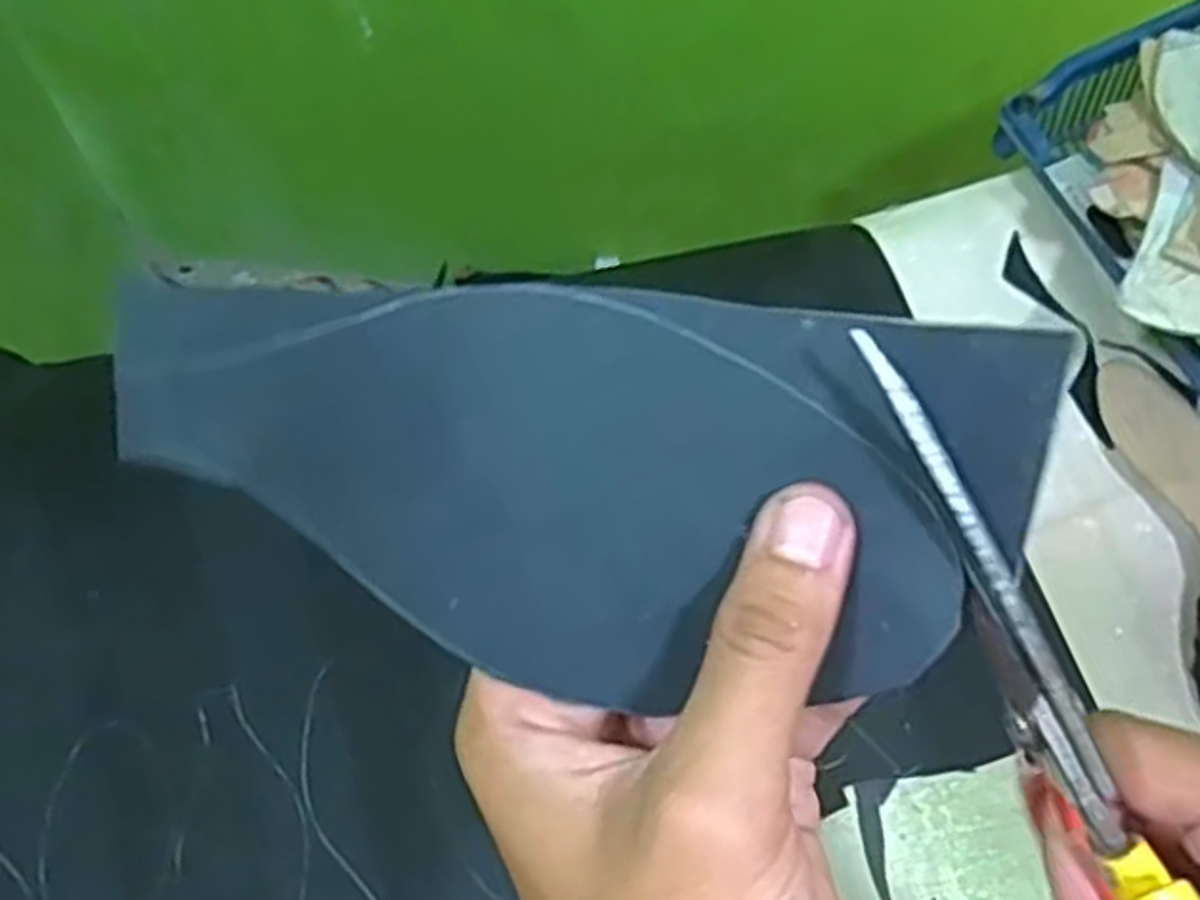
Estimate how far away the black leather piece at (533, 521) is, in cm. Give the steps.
Endpoints: (119, 448), (1025, 539)
True span ≈ 17.8 cm
Span in the image = √((1025 − 119)² + (539 − 448)²) = 911 px
Focal length ≈ 1130 px
Depth = focal length × true span ÷ span in the image = 1130 × 17.8 ÷ 911 = 22.1 cm
